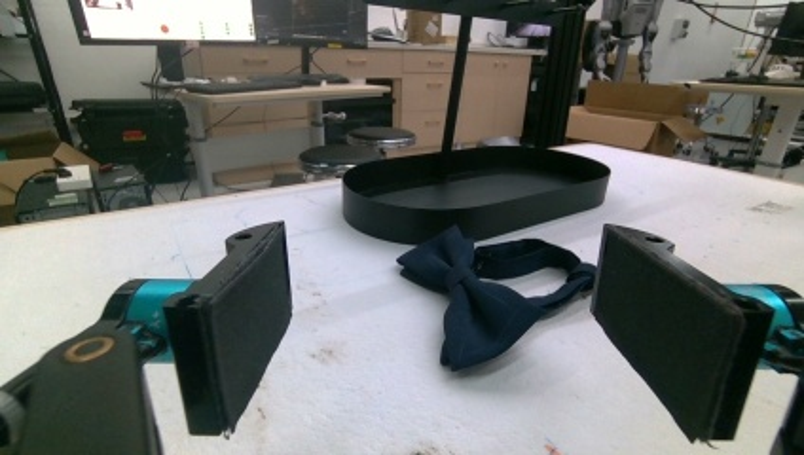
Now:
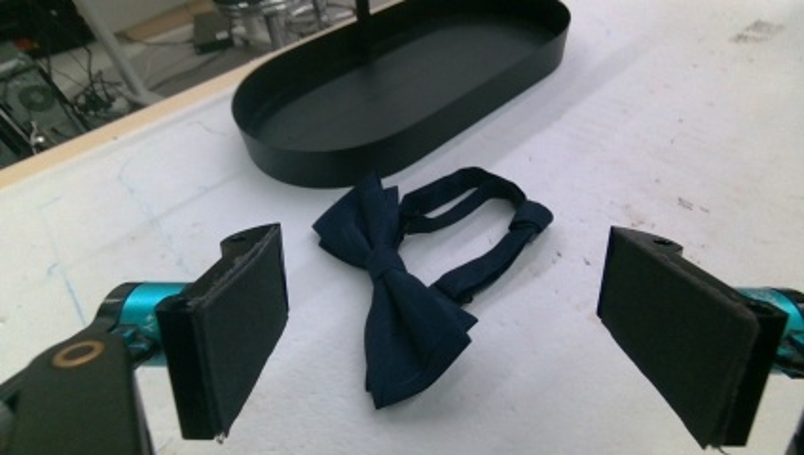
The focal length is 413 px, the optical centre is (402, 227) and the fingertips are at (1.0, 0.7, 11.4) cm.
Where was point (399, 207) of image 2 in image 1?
[474, 250]
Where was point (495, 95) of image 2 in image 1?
[547, 210]
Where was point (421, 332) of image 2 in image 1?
[498, 313]
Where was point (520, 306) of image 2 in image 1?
[578, 333]
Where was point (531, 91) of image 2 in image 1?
[578, 216]
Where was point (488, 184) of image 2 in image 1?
[547, 251]
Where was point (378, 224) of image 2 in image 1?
[458, 252]
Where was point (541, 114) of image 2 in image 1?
[588, 228]
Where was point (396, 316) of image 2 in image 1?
[474, 307]
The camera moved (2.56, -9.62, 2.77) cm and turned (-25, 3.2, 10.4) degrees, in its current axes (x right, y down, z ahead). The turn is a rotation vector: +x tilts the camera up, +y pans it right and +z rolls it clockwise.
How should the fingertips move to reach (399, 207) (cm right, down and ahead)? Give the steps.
Same point in image 1: (474, 250)
Lens distortion: small
Corrected for the turn = (474, 250) rotated by (25, -3.2, -10.4) degrees = (441, 50)
Disparity in y = 50 - 207 = -157 px
Pixels from centre = 50 - 227 = -177 px
Depth = (focal length * move down - pixels from centre * move ahead) / disparity = (413 * (-9.62) - (-177) * 2.77) / (-157) = (-3973.06 - (-490.29)) / (-157) = -3482.77 / (-157) = 22.2 cm
Right of the camera = (x - centre x) * depth / focal length = (399 - 402) * 22.2 / 413 = -0.2 cm
Down from the camera = (y - centre y) * depth / focal length = (207 - 227) * 22.2 / 413 = -1.1 cm
From the fingertips = (right, down, depth) - fingertips = (-0.2, -1.1, 22.2) - (1.0, 0.7, 11.4) = (-1.2, -1.8, 10.8) cm
Between the fingers? no
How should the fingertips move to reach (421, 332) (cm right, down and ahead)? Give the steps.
Same point in image 1: (498, 313)
Lens distortion: small
Corrected for the turn = (498, 313) rotated by (25, -3.2, -10.4) degrees = (472, 114)
Disparity in y = 114 - 332 = -218 px
Pixels from centre = 114 - 227 = -113 px
Depth = (focal length * move down - pixels from centre * move ahead) / disparity = (413 * (-9.62) - (-113) * 2.77) / (-218) = (-3973.06 - (-313.01)) / (-218) = -3660.05 / (-218) = 16.8 cm
Right of the camera = (x - centre x) * depth / focal length = (421 - 402) * 16.8 / 413 = 0.8 cm
Down from the camera = (y - centre y) * depth / focal length = (332 - 227) * 16.8 / 413 = 4.3 cm
From the fingertips = (right, down, depth) - fingertips = (0.8, 4.3, 16.8) - (1.0, 0.7, 11.4) = (-0.2, 3.6, 5.4) cm
Between the fingers? no
